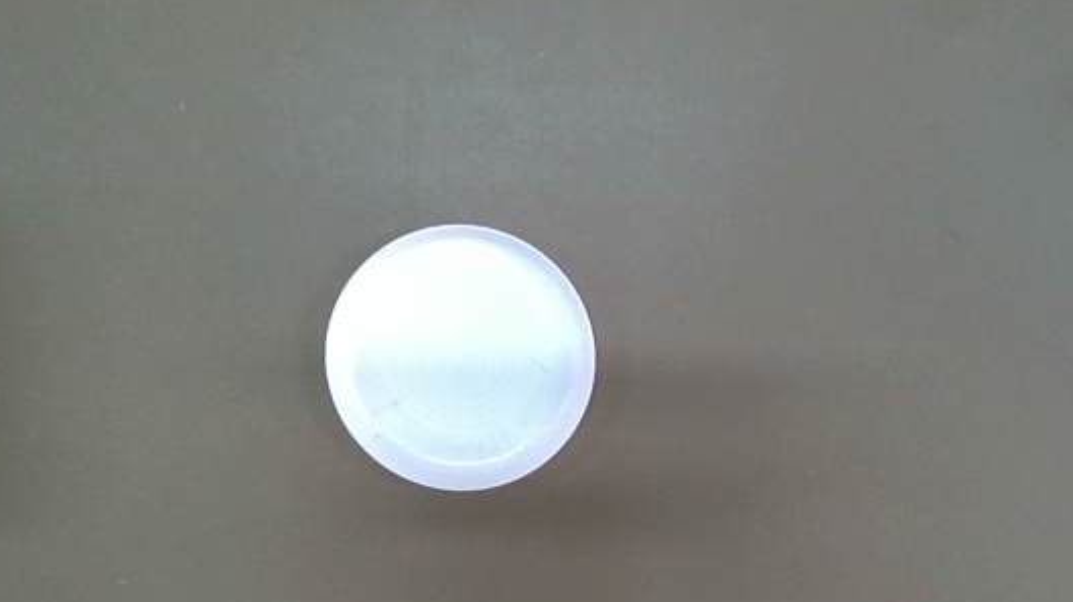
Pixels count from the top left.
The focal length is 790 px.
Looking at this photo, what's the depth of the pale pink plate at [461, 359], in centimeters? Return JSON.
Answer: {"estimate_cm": 55.0}
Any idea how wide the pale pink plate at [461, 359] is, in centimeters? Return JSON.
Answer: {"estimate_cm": 18.7}
